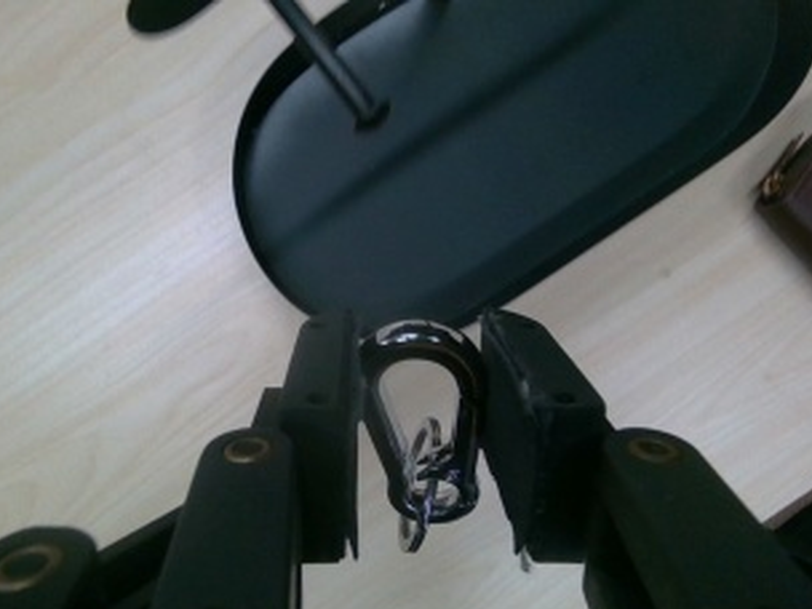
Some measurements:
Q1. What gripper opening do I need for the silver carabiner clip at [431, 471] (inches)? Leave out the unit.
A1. 0.8

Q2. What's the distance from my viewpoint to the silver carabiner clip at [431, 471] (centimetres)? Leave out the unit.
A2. 11.0

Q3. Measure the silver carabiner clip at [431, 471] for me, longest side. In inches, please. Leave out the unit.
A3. 1.5

